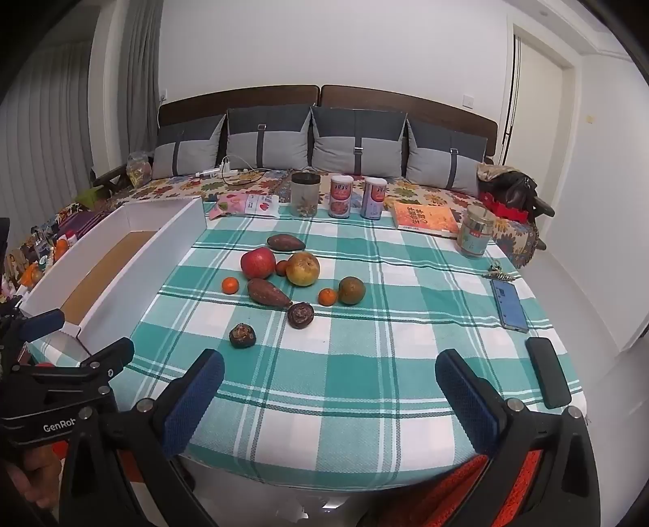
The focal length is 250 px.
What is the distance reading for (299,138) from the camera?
4.359ft

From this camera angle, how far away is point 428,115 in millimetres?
1293

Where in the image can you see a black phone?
(547, 377)

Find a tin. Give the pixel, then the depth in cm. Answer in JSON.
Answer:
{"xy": [474, 231], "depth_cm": 56.1}

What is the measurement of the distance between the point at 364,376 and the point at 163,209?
659 mm

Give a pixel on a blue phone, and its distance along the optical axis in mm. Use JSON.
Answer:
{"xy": [508, 304], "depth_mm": 450}

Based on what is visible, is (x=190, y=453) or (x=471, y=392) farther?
(x=190, y=453)

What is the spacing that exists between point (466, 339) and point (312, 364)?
0.272m

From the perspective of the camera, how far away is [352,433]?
0.263 meters

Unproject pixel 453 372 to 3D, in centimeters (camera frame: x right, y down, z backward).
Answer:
(5.4, 4.1, -9.3)

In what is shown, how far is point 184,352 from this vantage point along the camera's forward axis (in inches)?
13.12

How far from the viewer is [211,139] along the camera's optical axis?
1.335 meters

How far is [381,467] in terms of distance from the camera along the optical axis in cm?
23.1

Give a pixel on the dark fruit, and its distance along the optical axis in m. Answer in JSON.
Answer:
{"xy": [241, 335], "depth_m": 0.346}

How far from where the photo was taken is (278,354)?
351mm

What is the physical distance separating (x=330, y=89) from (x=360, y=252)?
4.385 ft

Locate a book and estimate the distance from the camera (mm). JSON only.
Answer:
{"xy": [426, 219], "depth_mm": 710}

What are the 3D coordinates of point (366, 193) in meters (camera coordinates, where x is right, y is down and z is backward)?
(0.112, -0.248, -0.694)

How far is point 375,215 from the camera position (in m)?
0.724

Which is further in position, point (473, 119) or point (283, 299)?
point (473, 119)

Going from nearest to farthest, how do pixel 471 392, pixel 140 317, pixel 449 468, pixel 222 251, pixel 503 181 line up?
pixel 471 392, pixel 449 468, pixel 140 317, pixel 222 251, pixel 503 181

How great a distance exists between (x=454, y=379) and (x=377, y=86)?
1781 millimetres
